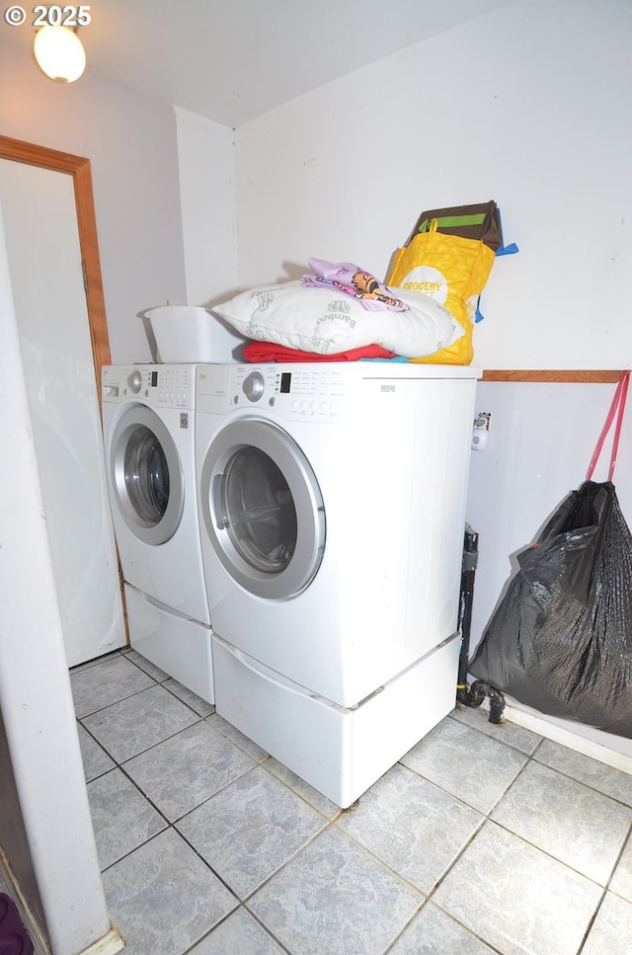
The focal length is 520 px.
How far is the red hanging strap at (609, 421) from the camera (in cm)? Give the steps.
Opposite edges: (626, 370), (591, 480)
Physical size ≈ 31.7 cm
Size in the image = √((626 − 591)² + (480 − 370)²) = 115 px
Distance from the camera = focal length × physical size ÷ size in the image = 520 × 31.7 ÷ 115 = 143.3 cm
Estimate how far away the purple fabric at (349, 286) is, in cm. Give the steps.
Opposite edges: (308, 270), (408, 307)
Physical size ≈ 26.8 cm
Size in the image = √((408 − 308)² + (307 − 270)²) = 107 px
Distance from the camera = focal length × physical size ÷ size in the image = 520 × 26.8 ÷ 107 = 130.2 cm
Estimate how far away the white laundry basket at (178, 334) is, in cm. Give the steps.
Opposite edges: (143, 319), (215, 319)
Physical size ≈ 23.6 cm
Size in the image = 215 − 143 = 72 px
Distance from the camera = focal length × physical size ÷ size in the image = 520 × 23.6 ÷ 72 = 170.4 cm
